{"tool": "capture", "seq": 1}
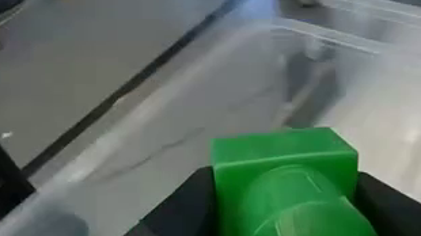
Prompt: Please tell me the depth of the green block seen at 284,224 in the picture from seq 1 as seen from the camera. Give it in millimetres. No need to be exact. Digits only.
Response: 76

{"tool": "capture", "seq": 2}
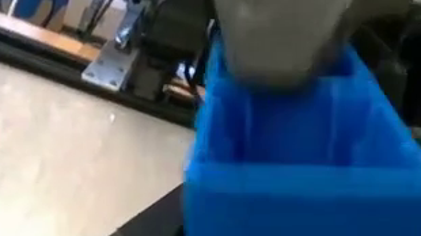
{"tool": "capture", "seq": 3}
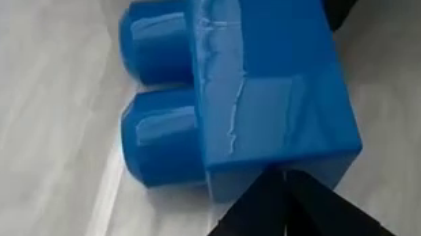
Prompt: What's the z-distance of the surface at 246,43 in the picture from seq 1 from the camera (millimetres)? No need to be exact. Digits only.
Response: 305

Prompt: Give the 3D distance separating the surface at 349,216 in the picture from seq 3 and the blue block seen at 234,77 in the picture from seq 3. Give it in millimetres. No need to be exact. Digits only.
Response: 44

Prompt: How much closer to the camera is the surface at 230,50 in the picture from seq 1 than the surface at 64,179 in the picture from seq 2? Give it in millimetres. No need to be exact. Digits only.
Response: 118

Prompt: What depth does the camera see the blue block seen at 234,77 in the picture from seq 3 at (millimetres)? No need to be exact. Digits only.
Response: 106

